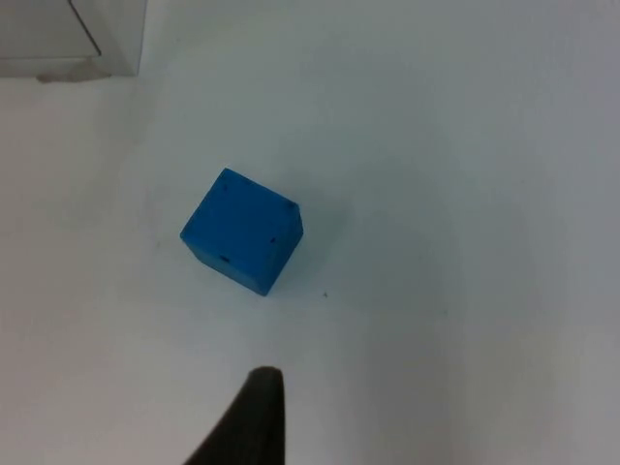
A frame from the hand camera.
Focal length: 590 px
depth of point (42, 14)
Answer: roughly 36.3 cm
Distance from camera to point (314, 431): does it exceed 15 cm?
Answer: yes
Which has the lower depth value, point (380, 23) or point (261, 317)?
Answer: point (261, 317)
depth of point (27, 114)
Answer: roughly 41.7 cm
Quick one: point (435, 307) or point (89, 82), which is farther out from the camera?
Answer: point (89, 82)
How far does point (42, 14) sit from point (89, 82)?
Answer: roughly 6.6 cm
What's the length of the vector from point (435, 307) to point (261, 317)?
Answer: roughly 10.6 cm
